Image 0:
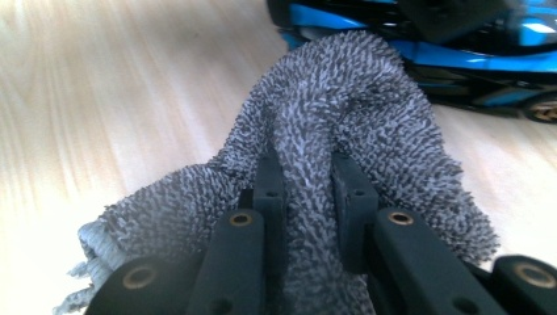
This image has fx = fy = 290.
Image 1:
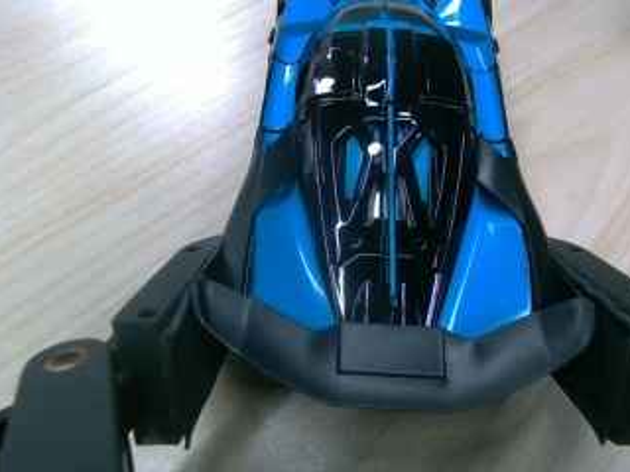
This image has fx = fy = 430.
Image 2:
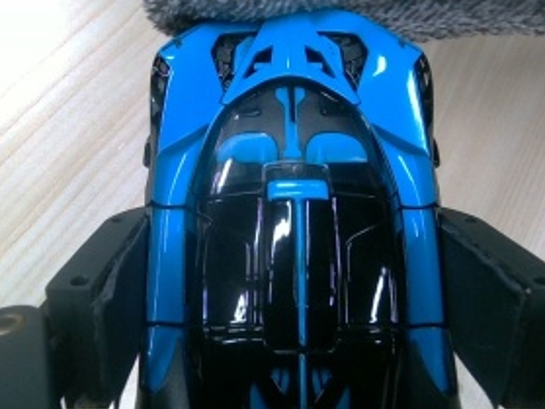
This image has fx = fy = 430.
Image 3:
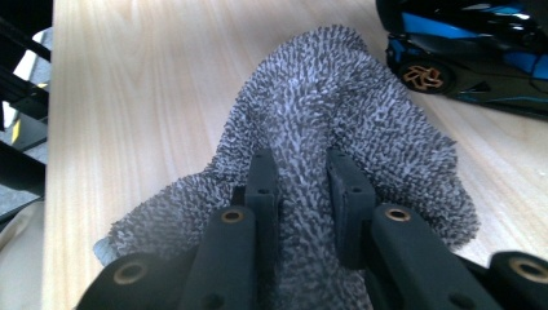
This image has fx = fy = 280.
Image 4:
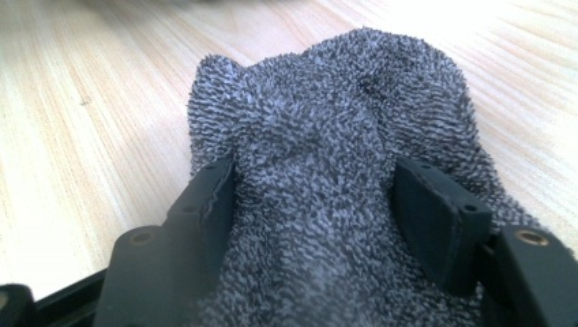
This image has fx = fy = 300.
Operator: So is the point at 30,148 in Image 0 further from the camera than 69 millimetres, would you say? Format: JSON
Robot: {"answer": true}
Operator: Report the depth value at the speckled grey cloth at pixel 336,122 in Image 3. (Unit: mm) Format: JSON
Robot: {"answer_mm": 90}
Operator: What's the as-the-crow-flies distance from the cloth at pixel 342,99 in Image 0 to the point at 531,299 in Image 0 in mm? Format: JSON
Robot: {"answer_mm": 62}
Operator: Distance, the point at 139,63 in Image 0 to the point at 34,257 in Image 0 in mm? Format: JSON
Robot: {"answer_mm": 110}
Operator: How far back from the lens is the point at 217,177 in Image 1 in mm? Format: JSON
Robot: {"answer_mm": 129}
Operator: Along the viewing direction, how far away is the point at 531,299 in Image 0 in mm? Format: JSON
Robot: {"answer_mm": 47}
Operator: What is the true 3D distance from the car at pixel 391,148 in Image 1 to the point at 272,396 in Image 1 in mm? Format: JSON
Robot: {"answer_mm": 61}
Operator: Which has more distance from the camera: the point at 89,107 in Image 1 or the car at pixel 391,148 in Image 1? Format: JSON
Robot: {"answer": "point at 89,107 in Image 1"}
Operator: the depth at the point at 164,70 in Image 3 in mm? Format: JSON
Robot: {"answer_mm": 188}
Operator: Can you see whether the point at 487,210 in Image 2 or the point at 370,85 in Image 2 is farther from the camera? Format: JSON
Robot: {"answer": "point at 487,210 in Image 2"}
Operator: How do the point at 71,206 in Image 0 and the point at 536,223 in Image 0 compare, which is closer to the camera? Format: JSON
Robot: {"answer": "point at 536,223 in Image 0"}
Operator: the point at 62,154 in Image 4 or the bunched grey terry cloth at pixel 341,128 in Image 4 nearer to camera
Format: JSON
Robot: {"answer": "bunched grey terry cloth at pixel 341,128 in Image 4"}
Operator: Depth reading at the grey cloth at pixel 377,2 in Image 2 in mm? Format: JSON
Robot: {"answer_mm": 109}
